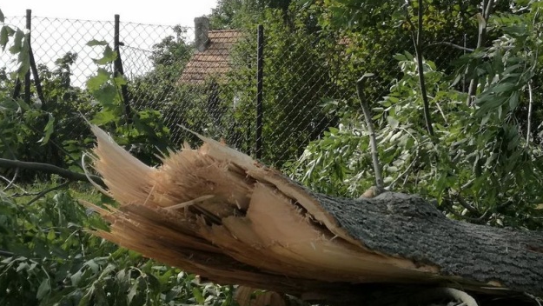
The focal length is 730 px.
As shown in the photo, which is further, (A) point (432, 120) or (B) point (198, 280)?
(A) point (432, 120)

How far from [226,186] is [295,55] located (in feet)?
17.9

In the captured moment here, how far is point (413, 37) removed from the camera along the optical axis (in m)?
3.95

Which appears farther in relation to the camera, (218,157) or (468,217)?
(468,217)

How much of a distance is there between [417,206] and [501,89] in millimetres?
642

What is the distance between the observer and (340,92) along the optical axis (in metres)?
7.60

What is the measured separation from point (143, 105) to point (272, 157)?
1385 millimetres

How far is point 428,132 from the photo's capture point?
149 inches

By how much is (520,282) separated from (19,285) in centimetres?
165

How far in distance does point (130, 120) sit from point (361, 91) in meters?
1.22

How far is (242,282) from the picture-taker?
7.85 ft

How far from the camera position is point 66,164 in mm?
3903

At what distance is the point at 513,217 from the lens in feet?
12.5

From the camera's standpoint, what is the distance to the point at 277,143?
7.29 meters

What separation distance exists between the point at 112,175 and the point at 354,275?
0.83 m

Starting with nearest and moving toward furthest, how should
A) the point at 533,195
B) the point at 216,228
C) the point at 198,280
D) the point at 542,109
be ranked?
the point at 216,228
the point at 198,280
the point at 533,195
the point at 542,109

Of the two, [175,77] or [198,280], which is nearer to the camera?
[198,280]

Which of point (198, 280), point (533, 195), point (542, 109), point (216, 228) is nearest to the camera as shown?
point (216, 228)

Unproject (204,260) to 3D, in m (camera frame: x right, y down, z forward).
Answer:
(-0.21, 0.34, 2.34)

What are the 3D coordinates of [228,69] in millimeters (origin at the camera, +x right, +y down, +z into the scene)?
(-505, -979, 8638)

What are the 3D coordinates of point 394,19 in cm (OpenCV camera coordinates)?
(66, -72, 392)

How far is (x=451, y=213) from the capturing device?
150 inches

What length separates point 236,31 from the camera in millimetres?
11304
